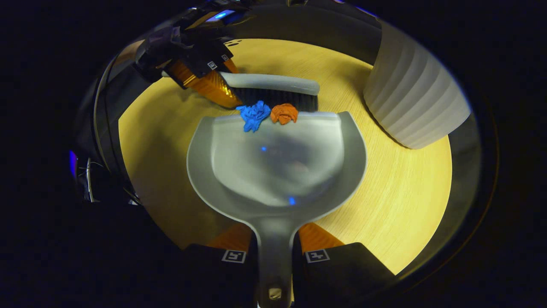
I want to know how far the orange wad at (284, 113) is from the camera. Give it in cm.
17.0

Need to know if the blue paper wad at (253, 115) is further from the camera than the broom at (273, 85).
Yep

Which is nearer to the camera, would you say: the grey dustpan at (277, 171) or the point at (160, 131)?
grey dustpan at (277, 171)

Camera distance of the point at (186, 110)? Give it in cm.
22.9

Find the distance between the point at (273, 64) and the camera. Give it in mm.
265

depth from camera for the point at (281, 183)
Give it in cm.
15.6

